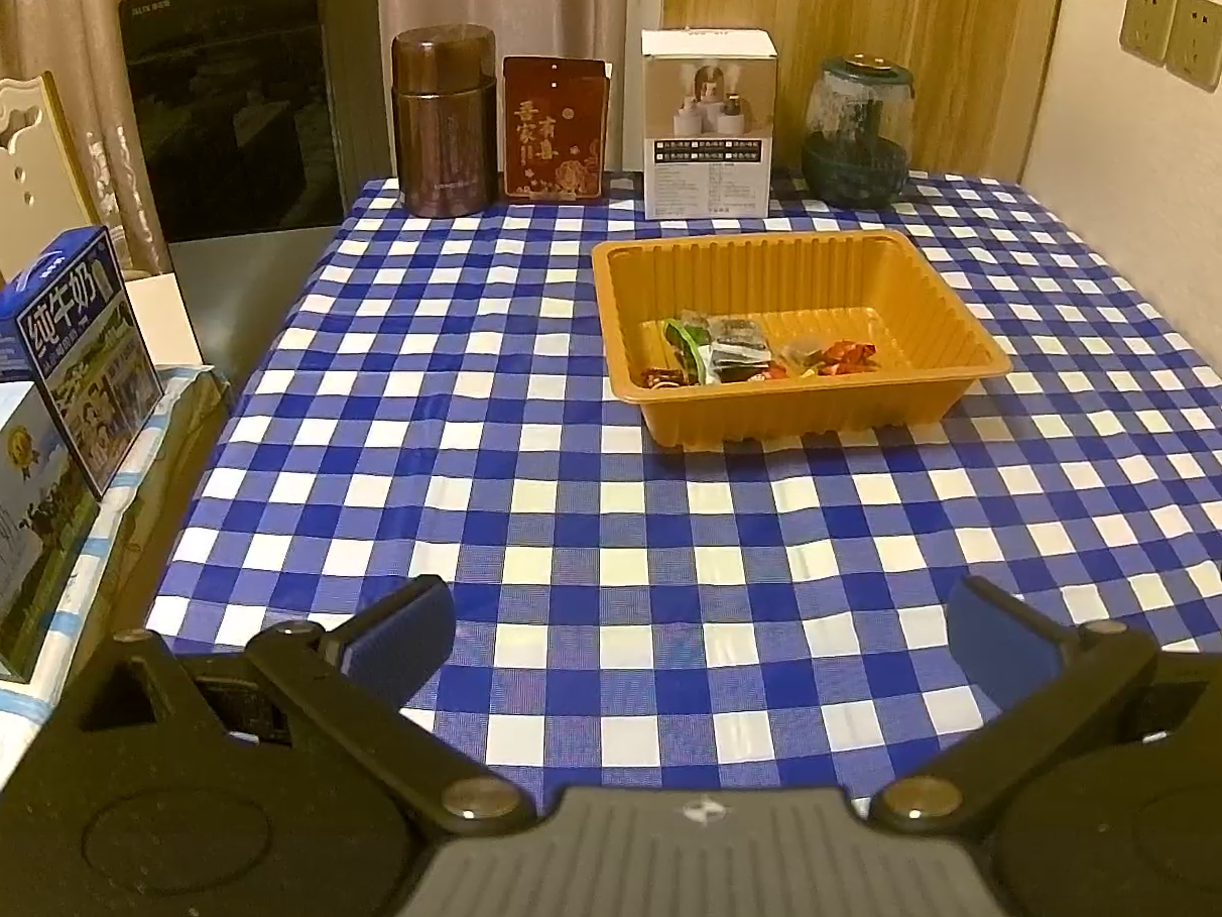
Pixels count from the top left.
**Compared with panning left, does panning the camera right carry more or less chance of the blue milk carton at (57, 327) blocking the middle of the view?**
less

**Is the tray at (870, 287) less or more of a hazard to an arm working on the right side of the view than to one on the left?**
more

